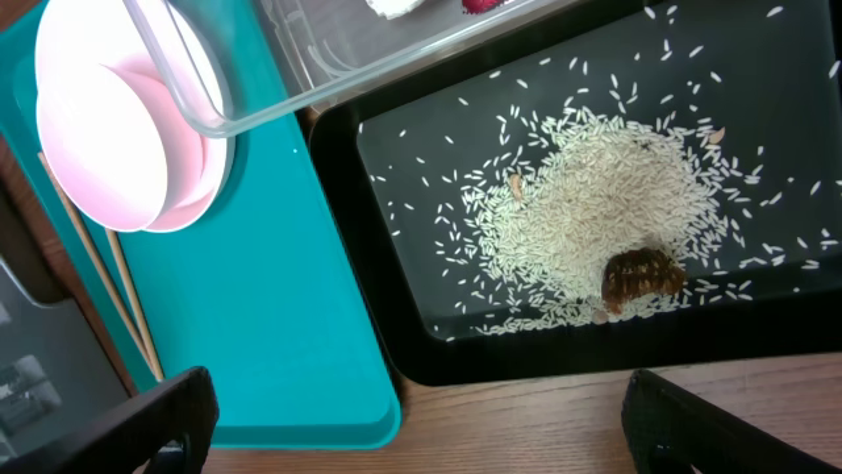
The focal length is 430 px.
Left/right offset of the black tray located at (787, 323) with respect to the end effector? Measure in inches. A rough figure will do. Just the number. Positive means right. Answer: 8
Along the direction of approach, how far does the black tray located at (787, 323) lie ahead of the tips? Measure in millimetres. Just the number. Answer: 110
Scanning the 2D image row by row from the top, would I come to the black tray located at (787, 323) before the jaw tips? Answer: yes
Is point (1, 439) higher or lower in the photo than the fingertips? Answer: lower
